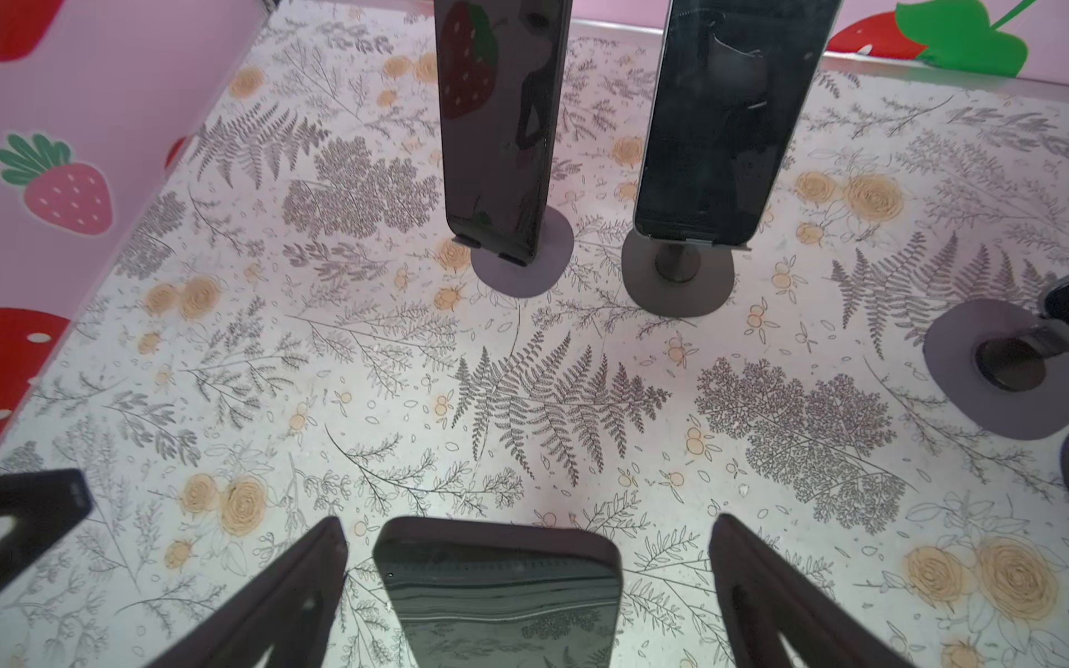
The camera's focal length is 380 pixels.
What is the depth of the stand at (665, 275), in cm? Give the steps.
Actual size ≈ 8.2 cm
Edges: (622, 268), (732, 288)
Apparent size = √((732 - 622)² + (288 - 268)²) = 112 px
Depth = focal length · actual size / apparent size = 380 · 8.2 / 112 = 27.8 cm
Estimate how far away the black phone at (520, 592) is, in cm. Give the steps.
Actual size ≈ 7.0 cm
Edges: (386, 592), (621, 592)
Apparent size = 621 - 386 = 235 px
Depth = focal length · actual size / apparent size = 380 · 7.0 / 235 = 11.3 cm
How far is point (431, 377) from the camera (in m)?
0.292
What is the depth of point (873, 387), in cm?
25.0
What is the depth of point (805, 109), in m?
0.316
